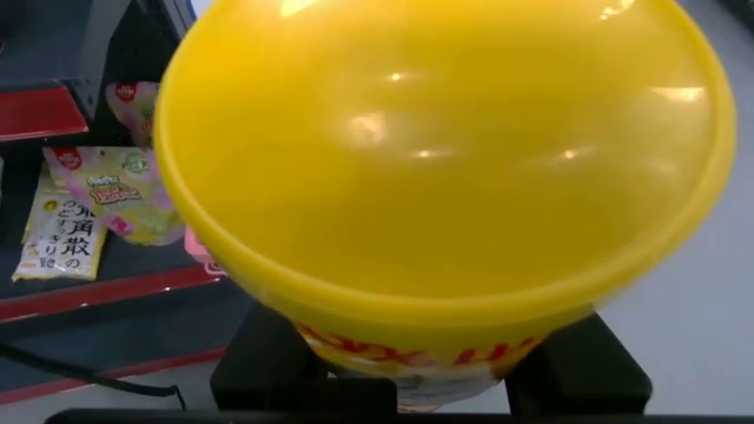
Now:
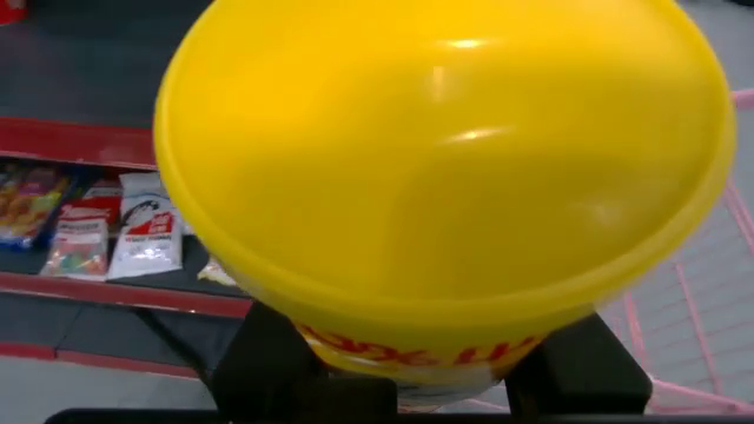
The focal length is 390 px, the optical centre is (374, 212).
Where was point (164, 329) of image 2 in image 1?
[19, 352]
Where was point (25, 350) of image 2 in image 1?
out of view
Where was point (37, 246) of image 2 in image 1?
out of view
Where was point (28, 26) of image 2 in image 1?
out of view
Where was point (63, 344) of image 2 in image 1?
out of view
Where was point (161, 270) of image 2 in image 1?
out of view
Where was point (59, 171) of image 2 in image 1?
out of view
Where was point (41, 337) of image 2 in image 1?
out of view
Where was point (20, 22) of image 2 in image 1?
out of view
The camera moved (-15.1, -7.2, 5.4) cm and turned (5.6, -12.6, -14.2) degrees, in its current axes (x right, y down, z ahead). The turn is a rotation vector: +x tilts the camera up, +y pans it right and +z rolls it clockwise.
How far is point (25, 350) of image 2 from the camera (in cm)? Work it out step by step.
In image 1: out of view, so can't triangulate
Depth ≈ 110.3 cm
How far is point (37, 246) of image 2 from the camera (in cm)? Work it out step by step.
In image 1: out of view, so can't triangulate
Depth ≈ 77.9 cm
